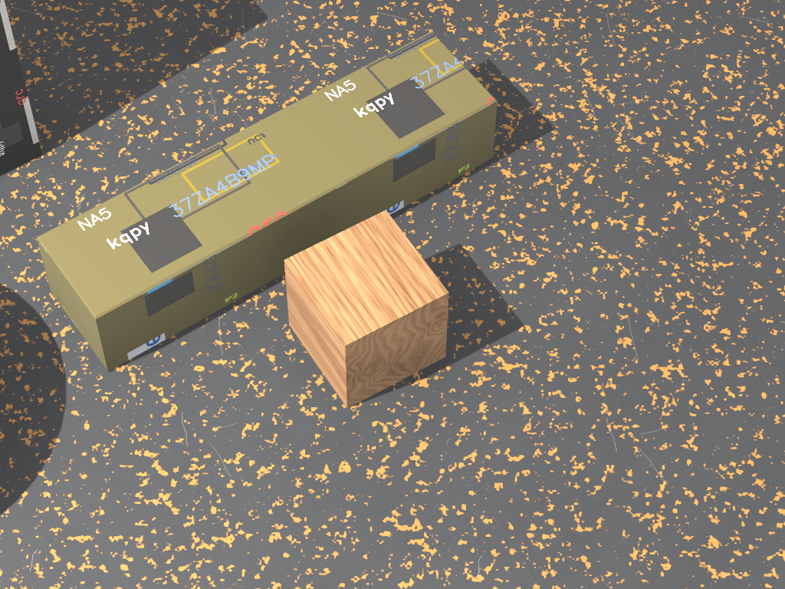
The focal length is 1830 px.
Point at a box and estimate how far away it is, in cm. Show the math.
Pixel: (267, 198)
Endpoints: (63, 309), (476, 79)
Apparent span = √((476 − 63)² + (309 − 79)²) = 473 px
Actual span ≈ 19.2 cm
Depth = focal length × actual span ÷ apparent span = 1830 × 19.2 ÷ 473 = 74.3 cm
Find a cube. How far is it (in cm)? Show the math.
Pixel: (366, 307)
Endpoints: (331, 236), (405, 377)
Apparent span = √((405 − 331)² + (377 − 236)²) = 159 px
Actual span ≈ 6.3 cm
Depth = focal length × actual span ÷ apparent span = 1830 × 6.3 ÷ 159 = 72.5 cm
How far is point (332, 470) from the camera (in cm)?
69.7
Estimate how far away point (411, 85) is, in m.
0.754
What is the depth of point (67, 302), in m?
0.722
